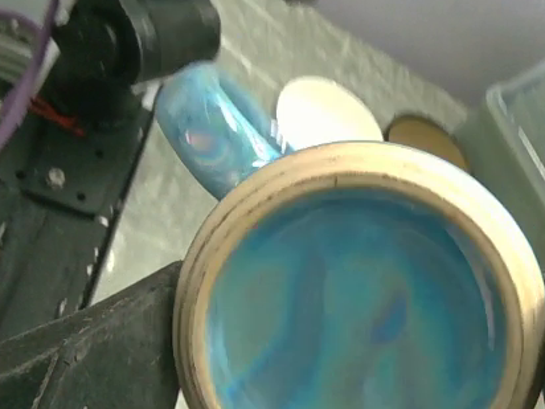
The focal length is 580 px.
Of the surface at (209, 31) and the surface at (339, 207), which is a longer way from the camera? The surface at (209, 31).
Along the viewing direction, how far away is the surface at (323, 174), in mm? Somewhere near 130 mm.
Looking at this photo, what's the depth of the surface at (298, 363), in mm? I'd say 121 mm.
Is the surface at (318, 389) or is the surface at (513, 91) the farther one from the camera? The surface at (513, 91) is further.
